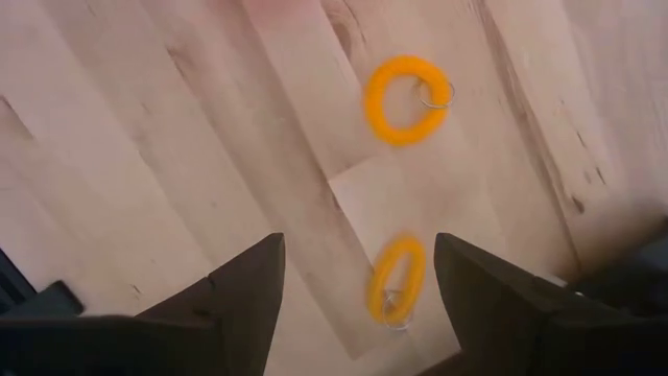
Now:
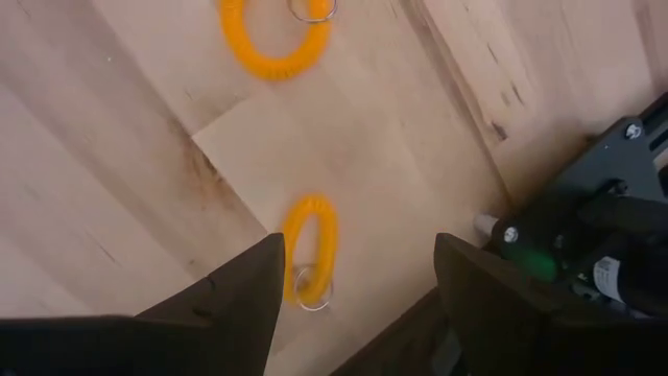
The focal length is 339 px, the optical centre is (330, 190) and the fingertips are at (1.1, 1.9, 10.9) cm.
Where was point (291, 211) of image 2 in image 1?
[390, 247]
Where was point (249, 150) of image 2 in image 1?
[367, 196]
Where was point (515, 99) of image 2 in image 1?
[597, 179]
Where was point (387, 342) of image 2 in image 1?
[450, 369]
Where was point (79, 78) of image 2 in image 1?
[260, 130]
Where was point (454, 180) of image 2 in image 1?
[530, 241]
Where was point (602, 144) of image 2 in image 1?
out of view
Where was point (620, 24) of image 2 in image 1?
out of view
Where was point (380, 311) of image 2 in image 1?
[447, 342]
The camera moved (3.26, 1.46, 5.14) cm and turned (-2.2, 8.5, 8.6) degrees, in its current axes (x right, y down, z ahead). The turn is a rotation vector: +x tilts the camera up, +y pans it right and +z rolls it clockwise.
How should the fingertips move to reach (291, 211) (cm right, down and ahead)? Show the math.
Same point in image 1: (390, 247)
Lens distortion: small
Without the rotation = (390, 247) rotated by (2.2, -8.5, -8.6) degrees = (346, 227)
Disparity in x = 346 - 291 = 55 px
Pixels from centre = 346 - 330 = 16 px
Depth = (focal length * move right - pixels from centre * move ahead) / disparity = (339 * 3.26 - 16 * 5.14) / 55 = (1105.14 - 82.24) / 55 = 1022.9 / 55 = 18.6 cm
Right of the camera = (x - centre x) * depth / focal length = (291 - 330) * 18.6 / 339 = -2.1 cm
Down from the camera = (y - centre y) * depth / focal length = (211 - 190) * 18.6 / 339 = 1.2 cm
From the fingertips = (right, down, depth) - fingertips = (-2.1, 1.2, 18.6) - (1.1, 1.9, 10.9) = (-3.2, -0.7, 7.7) cm
Between the fingers? no
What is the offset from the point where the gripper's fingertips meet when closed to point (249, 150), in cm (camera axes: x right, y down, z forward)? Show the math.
Same point in image 1: (367, 196)
Lens distortion: small
Without the rotation = (367, 196) rotated by (2.2, -8.5, -8.6) degrees = (316, 181)
Disparity in x = 316 - 249 = 67 px
Pixels from centre = 316 - 330 = -14 px
Depth = (focal length * move right - pixels from centre * move ahead) / disparity = (339 * 3.26 - (-14) * 5.14) / 67 = (1105.14 - (-71.96)) / 67 = 1177.1 / 67 = 17.6 cm
Right of the camera = (x - centre x) * depth / focal length = (249 - 330) * 17.6 / 339 = -4.2 cm
Down from the camera = (y - centre y) * depth / focal length = (150 - 190) * 17.6 / 339 = -2.1 cm
From the fingertips = (right, down, depth) - fingertips = (-4.2, -2.1, 17.6) - (1.1, 1.9, 10.9) = (-5.3, -4.0, 6.7) cm
Between the fingers? no
